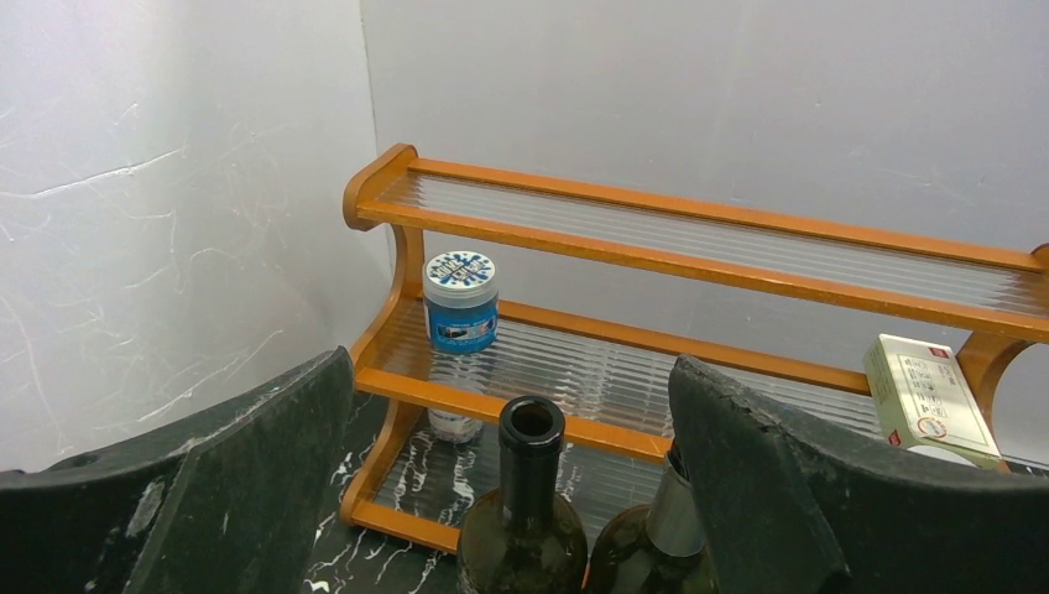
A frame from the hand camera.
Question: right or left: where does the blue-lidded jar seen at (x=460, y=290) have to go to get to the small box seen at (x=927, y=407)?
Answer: right

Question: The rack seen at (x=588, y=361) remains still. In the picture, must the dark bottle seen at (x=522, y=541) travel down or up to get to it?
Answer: up

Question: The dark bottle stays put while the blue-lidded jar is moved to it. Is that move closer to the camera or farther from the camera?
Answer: closer

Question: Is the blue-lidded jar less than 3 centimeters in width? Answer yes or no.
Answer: no

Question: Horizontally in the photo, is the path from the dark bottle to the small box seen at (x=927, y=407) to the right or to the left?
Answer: right

